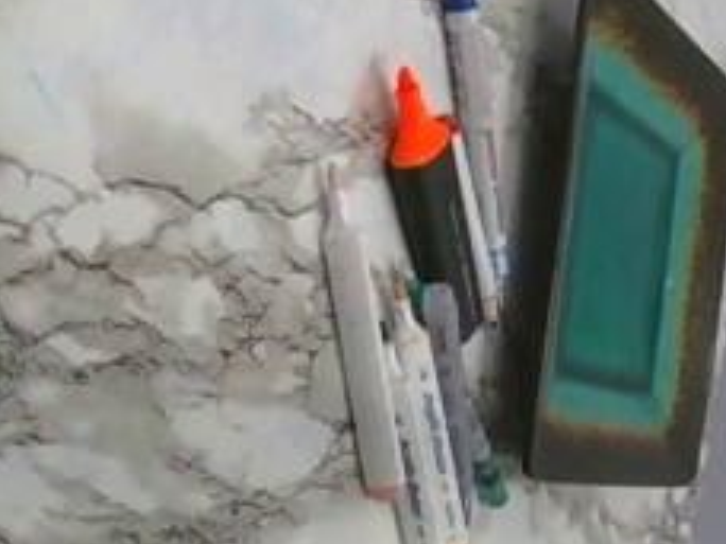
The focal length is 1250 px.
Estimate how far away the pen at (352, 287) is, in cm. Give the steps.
Real size ≈ 10.7 cm
Edge pixels: (335, 169), (384, 496)
Size in pixels = √((384 - 335)² + (496 - 169)²) = 331 px
Depth = focal length · real size / size in pixels = 1250 · 10.7 / 331 = 40.4 cm
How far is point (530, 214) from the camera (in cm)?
49.9
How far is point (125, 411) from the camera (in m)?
0.309
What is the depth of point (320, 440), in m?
0.385
